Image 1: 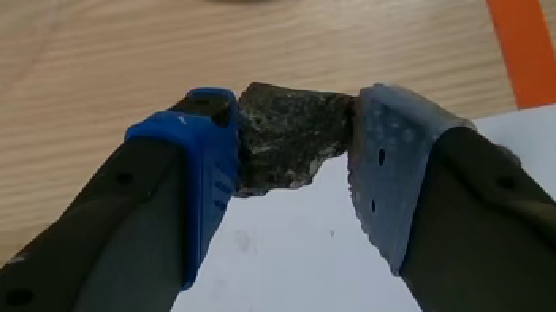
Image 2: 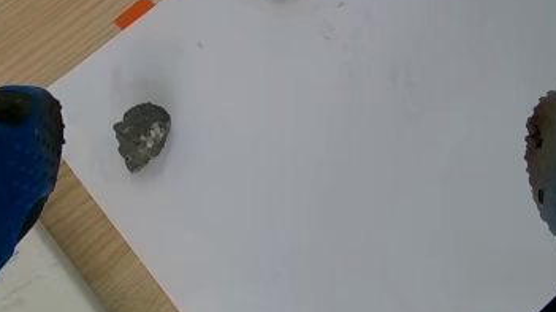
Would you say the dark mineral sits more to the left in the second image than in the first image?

Yes

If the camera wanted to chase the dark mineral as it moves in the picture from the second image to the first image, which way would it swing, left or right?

Right

